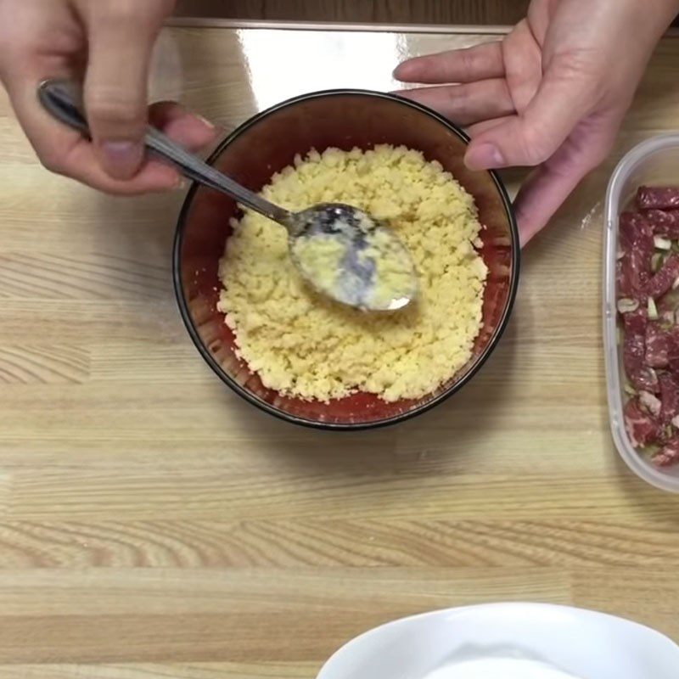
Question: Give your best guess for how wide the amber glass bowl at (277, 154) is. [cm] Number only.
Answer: 14.9

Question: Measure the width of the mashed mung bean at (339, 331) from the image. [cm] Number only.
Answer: 11.8

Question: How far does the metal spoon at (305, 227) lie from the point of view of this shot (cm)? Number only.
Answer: 58.2

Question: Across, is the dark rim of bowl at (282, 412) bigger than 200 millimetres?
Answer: nope

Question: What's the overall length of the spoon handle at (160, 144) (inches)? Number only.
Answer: 4.4

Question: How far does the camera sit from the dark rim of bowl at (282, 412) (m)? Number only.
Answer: 0.560

